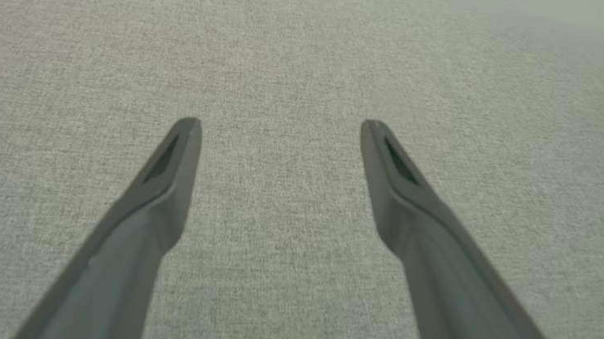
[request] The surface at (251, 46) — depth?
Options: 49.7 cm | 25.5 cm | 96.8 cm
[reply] 25.5 cm
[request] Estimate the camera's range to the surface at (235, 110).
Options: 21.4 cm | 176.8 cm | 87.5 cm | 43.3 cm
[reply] 21.4 cm
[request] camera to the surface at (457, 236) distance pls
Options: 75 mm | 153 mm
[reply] 75 mm
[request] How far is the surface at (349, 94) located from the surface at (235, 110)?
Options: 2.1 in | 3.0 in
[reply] 3.0 in
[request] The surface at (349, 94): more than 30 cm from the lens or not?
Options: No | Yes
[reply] No
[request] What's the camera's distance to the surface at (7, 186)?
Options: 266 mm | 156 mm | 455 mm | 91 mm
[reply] 156 mm
